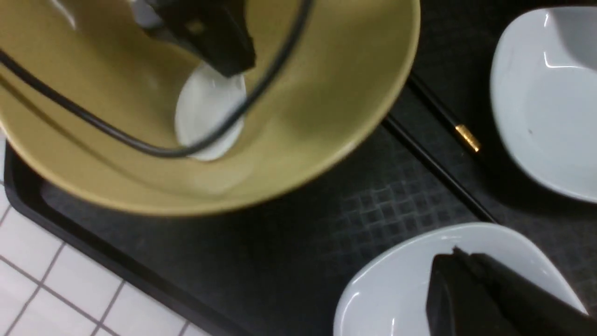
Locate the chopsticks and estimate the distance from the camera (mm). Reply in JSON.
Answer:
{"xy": [466, 138], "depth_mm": 278}

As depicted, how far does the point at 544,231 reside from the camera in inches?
10.27

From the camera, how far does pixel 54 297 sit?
10.44 inches

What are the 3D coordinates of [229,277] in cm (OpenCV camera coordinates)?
(-4.8, 6.4, 26.4)

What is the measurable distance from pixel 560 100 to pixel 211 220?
0.796 ft

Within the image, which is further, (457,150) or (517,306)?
(457,150)

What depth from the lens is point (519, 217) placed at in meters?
0.264

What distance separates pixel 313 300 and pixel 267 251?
41mm

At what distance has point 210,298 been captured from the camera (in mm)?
261

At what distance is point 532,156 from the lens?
25.5 centimetres

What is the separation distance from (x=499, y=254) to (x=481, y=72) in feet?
0.432

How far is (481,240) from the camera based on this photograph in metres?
0.232

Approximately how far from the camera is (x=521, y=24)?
0.267 metres

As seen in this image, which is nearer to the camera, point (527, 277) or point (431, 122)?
point (527, 277)

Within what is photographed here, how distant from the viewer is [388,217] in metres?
0.269

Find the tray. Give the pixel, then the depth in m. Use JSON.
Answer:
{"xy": [373, 201], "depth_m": 0.273}

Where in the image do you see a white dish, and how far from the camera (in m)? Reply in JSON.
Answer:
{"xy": [396, 290], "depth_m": 0.240}

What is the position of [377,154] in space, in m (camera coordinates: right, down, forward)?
(0.047, -0.014, 0.282)

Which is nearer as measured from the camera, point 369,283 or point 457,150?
point 369,283
